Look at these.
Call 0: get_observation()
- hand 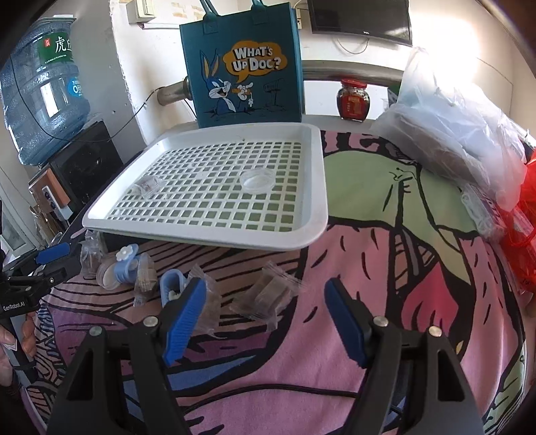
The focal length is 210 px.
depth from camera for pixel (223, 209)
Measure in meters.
0.215 metres

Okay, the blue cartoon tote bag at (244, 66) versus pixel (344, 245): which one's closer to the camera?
pixel (344, 245)

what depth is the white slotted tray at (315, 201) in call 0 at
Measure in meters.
0.171 metres

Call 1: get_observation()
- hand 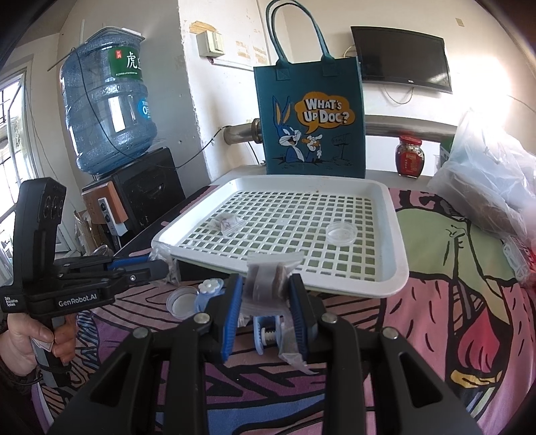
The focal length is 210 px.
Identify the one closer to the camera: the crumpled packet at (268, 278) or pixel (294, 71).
the crumpled packet at (268, 278)

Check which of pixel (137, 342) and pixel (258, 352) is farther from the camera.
pixel (258, 352)

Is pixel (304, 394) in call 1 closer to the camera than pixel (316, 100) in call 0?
yep

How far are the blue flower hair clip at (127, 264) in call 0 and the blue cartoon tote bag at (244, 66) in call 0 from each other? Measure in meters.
0.441 metres

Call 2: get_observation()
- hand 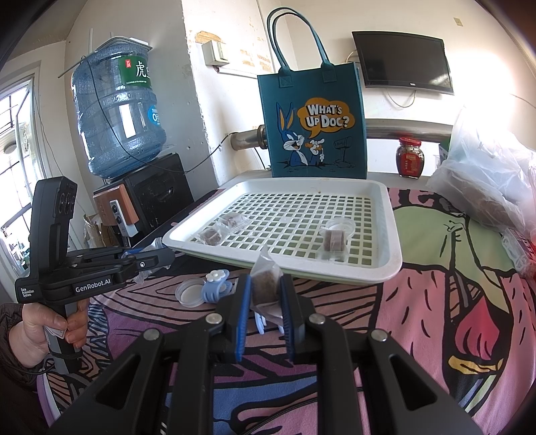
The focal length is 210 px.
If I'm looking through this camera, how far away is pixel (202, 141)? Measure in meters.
0.567 metres

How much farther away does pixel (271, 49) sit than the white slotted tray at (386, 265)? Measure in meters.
0.691 metres

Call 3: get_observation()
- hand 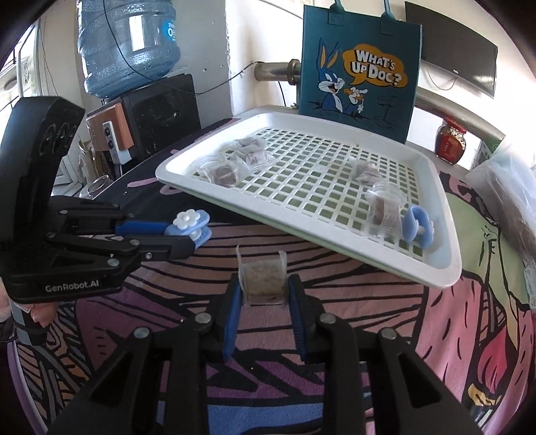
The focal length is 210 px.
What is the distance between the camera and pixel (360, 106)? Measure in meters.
0.354 metres

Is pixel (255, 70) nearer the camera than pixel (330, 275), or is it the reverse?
pixel (330, 275)

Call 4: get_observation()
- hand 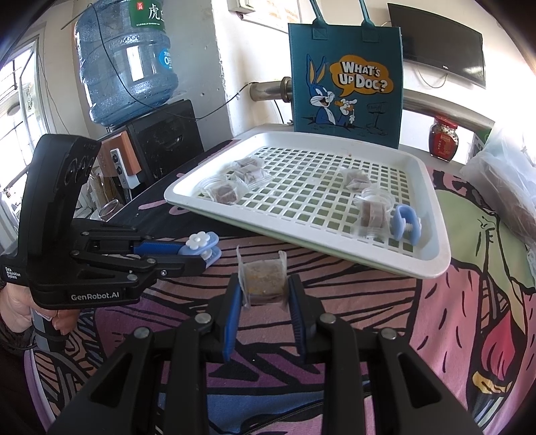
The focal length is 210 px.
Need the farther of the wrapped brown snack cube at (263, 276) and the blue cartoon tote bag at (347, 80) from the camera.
the blue cartoon tote bag

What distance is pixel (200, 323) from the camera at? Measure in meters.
0.074 metres

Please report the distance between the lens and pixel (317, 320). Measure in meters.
0.078 metres

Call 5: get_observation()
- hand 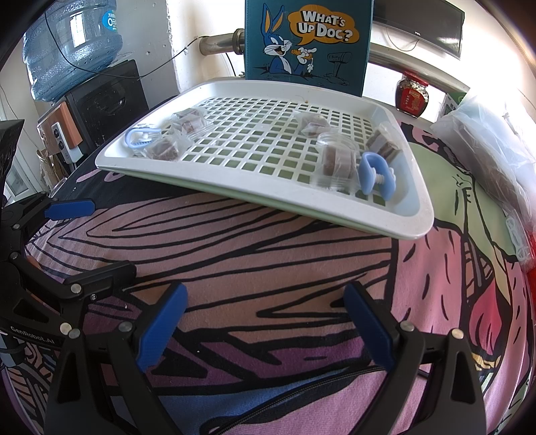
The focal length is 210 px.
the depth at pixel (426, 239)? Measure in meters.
0.135 metres

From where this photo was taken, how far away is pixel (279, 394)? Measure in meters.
0.081 metres

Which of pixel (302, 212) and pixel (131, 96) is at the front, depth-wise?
pixel (302, 212)

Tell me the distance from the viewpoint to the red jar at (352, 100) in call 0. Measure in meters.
0.381 metres

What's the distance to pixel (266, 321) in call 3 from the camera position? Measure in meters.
0.128 metres

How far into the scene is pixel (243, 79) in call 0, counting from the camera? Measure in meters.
0.373 metres

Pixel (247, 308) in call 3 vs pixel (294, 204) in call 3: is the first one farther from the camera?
nope

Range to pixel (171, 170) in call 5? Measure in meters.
0.127 metres

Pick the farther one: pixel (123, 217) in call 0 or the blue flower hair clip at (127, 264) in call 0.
pixel (123, 217) in call 0

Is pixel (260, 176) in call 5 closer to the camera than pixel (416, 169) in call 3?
yep

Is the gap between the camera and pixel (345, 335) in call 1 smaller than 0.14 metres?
yep

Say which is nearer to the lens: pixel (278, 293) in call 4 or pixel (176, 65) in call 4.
pixel (278, 293) in call 4

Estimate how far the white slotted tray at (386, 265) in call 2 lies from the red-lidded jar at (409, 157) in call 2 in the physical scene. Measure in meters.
0.407 metres

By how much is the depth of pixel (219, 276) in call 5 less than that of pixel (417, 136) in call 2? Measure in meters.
0.288 metres

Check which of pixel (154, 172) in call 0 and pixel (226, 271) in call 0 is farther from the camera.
pixel (154, 172) in call 0

